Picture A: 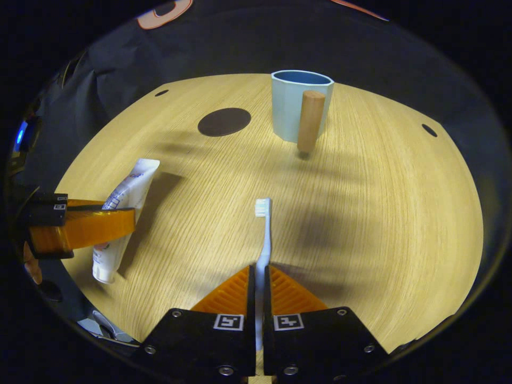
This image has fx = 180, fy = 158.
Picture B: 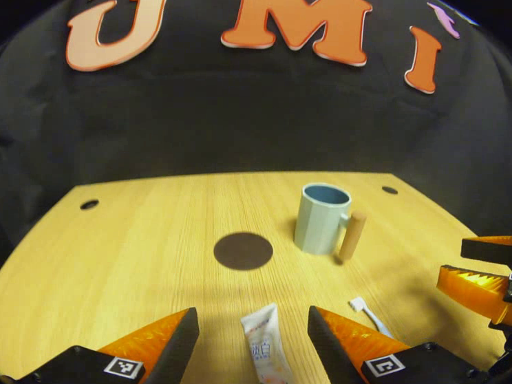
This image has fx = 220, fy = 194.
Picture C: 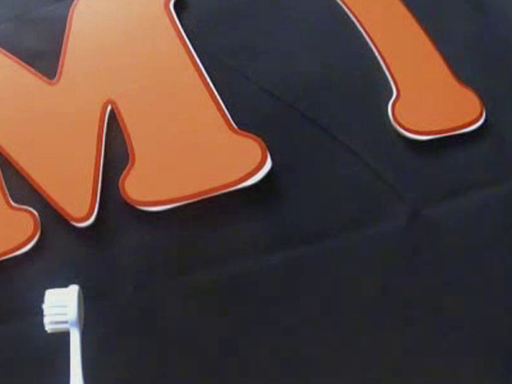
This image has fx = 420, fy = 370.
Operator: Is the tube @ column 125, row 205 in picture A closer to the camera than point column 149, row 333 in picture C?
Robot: Yes.
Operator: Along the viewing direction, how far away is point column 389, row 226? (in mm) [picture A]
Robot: 160
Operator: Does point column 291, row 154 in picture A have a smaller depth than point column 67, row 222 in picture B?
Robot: Yes.
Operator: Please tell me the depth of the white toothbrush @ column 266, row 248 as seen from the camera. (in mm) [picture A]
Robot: 160
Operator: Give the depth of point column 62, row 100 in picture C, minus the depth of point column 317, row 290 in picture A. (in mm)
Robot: 273
